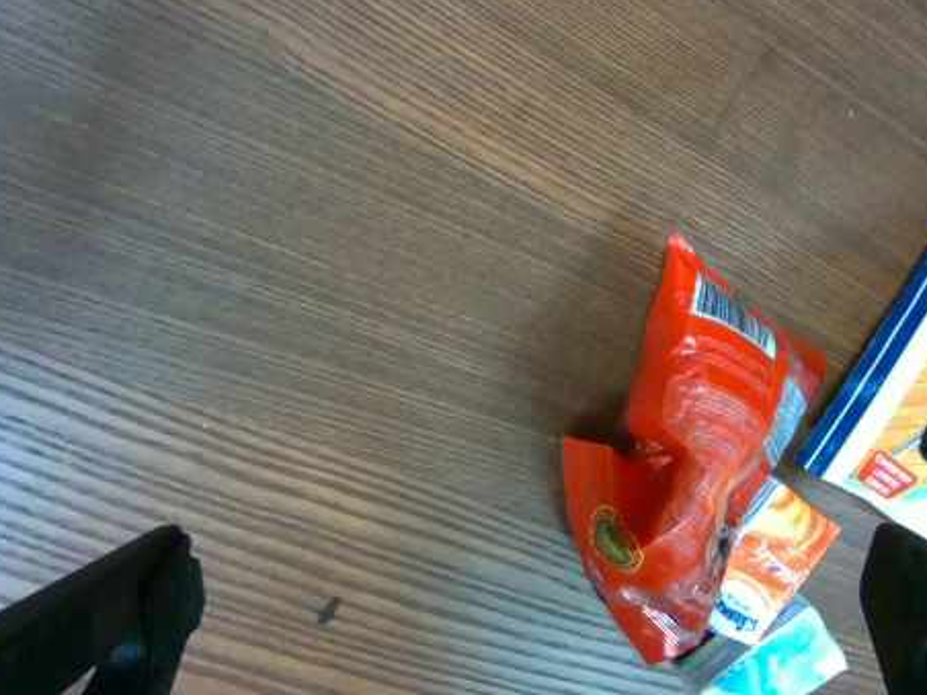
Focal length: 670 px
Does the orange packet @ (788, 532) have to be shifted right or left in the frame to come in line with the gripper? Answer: left
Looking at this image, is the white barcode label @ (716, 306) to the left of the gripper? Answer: no
